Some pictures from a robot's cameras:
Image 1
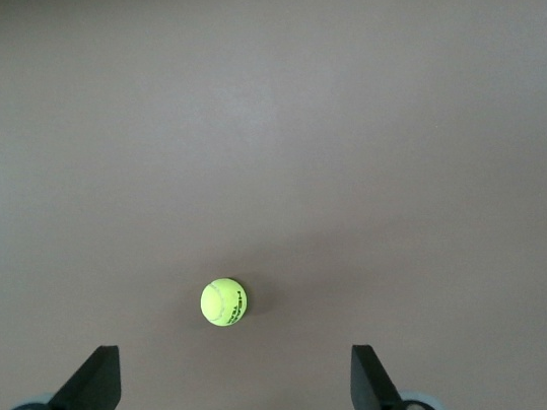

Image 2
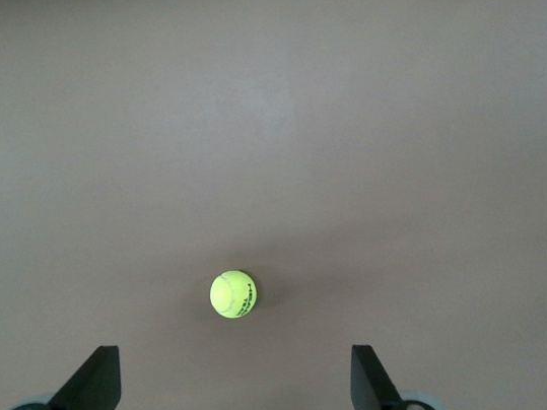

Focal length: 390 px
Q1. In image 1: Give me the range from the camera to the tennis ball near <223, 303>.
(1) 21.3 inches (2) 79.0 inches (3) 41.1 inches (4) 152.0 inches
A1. (1) 21.3 inches

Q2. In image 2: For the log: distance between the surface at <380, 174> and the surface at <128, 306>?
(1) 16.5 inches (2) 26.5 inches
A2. (1) 16.5 inches

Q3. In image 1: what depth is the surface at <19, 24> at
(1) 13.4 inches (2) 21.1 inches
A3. (2) 21.1 inches

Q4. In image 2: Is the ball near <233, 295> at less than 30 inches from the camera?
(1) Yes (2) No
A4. (1) Yes

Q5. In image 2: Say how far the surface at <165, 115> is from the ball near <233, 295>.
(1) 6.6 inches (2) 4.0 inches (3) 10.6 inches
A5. (3) 10.6 inches

